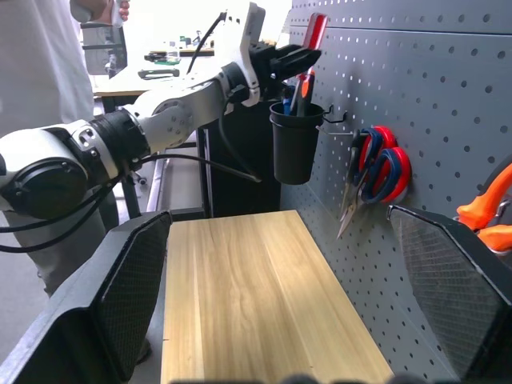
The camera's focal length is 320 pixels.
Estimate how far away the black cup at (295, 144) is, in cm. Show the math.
True size ≈ 6.3 cm
Endpoints: (273, 143), (316, 145)
Size in the image = sqrt((316 - 273)^2 + (145 - 143)^2) = 43 px
Depth = focal length * true size / size in the image = 320 * 6.3 / 43 = 46.9 cm
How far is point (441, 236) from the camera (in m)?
0.078
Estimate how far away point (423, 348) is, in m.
0.328
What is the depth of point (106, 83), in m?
1.347
